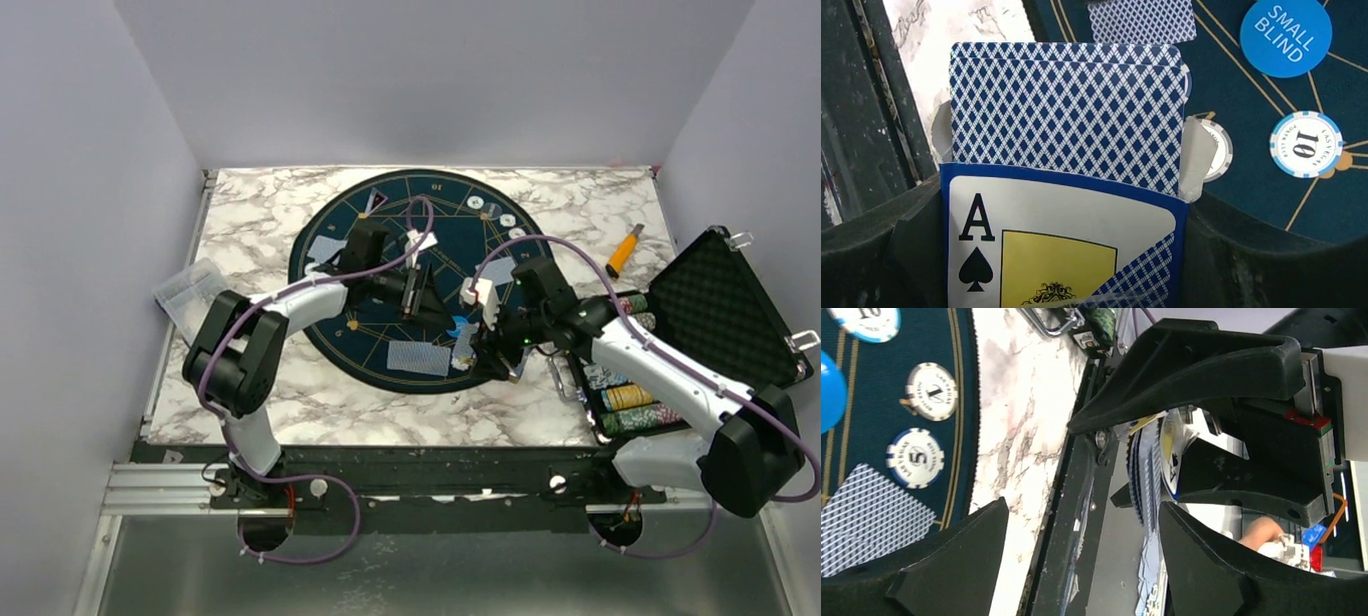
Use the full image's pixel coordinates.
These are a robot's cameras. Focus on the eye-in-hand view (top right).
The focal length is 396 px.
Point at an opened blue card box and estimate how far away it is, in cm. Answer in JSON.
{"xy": [1056, 250], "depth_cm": 10.2}
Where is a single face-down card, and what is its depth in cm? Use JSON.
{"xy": [1146, 8], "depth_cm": 24.5}
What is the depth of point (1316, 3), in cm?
22.6
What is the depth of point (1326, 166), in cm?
23.1
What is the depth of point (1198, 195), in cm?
9.5
